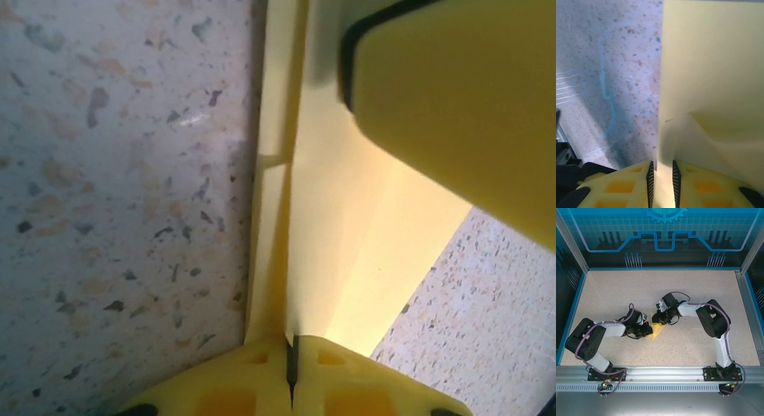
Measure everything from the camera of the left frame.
Operator: How far from the camera would you say the paper seen at <349, 234> is in inches?
Robot: 4 inches.
Operator: Is the spot at pixel <281, 316> at a shallower depth than the spot at pixel <47, 291>?
Robot: No.
Operator: How far is the spot at pixel <266, 99> from where the picture was taken in inches?
Robot: 3 inches.
Operator: Estimate how far from the lens the spot at pixel <169, 273> is. (in inches)
Robot: 3 inches.
Operator: How far into the scene is the spot at pixel <332, 405>, counting from the camera in inches?
Robot: 3 inches.
Operator: How long would a straight line from the spot at pixel <281, 316> to the paper seen at <349, 234> be in inches?
Robot: 1 inch.
